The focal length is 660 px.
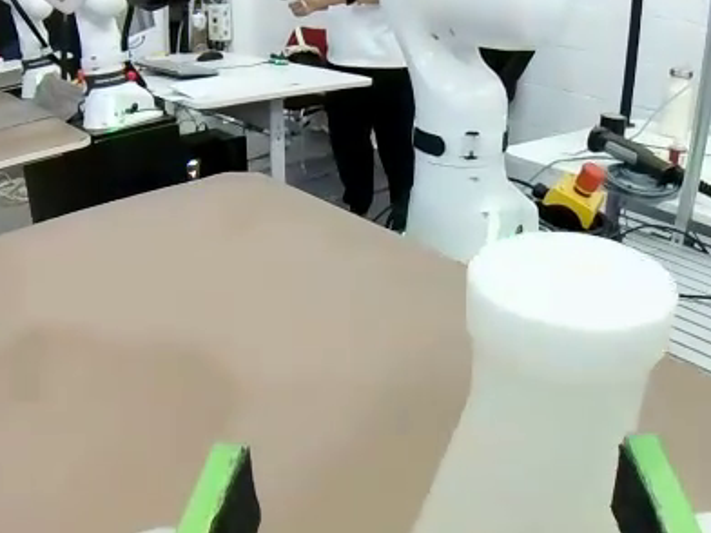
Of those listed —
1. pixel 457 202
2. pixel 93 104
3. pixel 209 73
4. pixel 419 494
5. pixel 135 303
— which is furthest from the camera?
pixel 209 73

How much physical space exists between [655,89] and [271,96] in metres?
1.609

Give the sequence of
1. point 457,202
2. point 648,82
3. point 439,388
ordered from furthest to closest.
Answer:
point 648,82
point 457,202
point 439,388

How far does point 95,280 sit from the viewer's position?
21.13 inches

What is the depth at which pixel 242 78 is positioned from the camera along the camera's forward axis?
6.441 feet

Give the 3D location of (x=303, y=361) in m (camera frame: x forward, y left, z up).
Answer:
(0.420, 0.034, -0.061)

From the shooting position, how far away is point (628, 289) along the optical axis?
0.144 m

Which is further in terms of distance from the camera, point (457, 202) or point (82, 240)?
point (457, 202)

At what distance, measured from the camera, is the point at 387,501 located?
1.001ft

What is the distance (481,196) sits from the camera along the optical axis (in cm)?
75.9

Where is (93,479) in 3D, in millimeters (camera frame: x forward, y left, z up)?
(318, 141, -111)

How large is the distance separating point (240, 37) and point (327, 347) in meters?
4.642

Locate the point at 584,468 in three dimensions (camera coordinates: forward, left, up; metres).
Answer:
(0.146, -0.054, -0.049)

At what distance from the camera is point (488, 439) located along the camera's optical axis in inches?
6.19

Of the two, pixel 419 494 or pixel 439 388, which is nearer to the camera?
pixel 419 494

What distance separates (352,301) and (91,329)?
0.197 meters

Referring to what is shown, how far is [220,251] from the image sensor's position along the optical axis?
1.917 feet

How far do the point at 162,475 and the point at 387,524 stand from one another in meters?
0.121

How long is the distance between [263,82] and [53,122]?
0.628 meters

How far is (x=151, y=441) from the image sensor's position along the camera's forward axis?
0.349 m

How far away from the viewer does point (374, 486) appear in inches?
12.40

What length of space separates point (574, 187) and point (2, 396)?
804 mm

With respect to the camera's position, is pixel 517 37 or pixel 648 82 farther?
pixel 648 82
